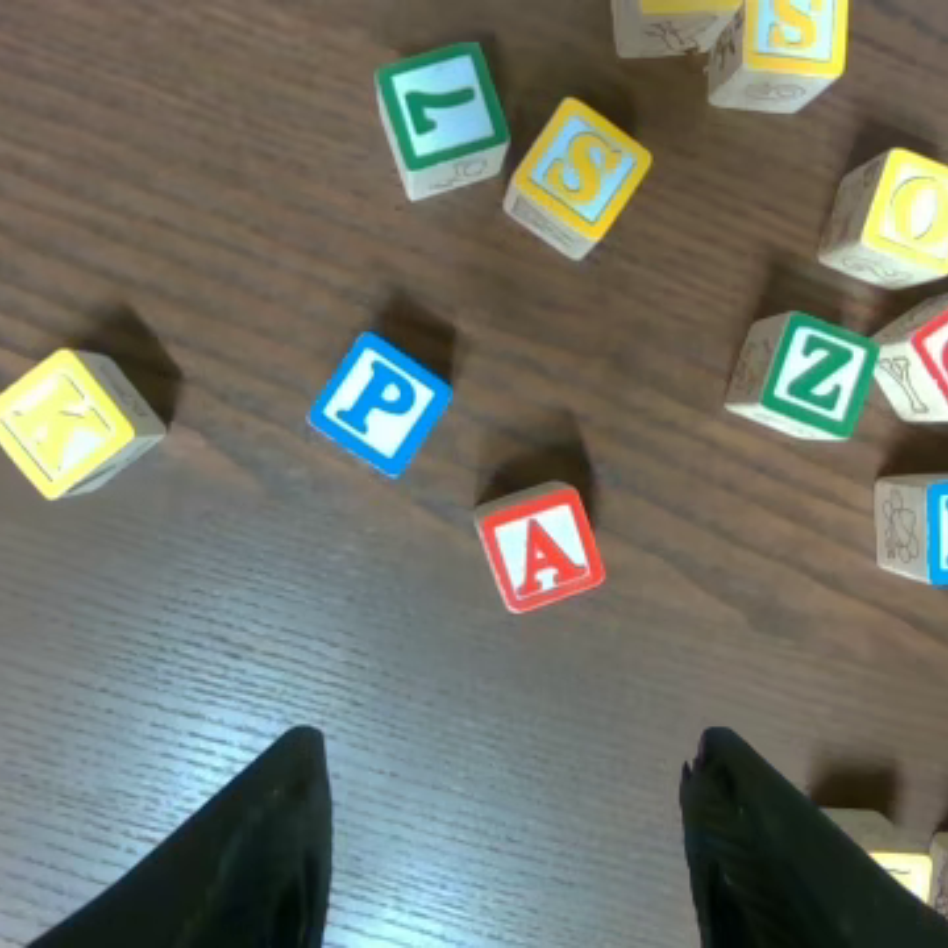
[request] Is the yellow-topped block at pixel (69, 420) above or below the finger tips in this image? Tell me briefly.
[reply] In the image, the yellow-topped block at pixel (69, 420) is above the finger tips.
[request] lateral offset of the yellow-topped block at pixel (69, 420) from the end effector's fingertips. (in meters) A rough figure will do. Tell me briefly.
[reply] Looks like 0.11 metres left.
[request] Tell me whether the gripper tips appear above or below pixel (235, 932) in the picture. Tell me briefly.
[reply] In the picture, the gripper tips are above pixel (235, 932).
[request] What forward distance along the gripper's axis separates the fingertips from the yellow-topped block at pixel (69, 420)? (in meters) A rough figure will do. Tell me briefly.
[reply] I'd say 0.14 metres.
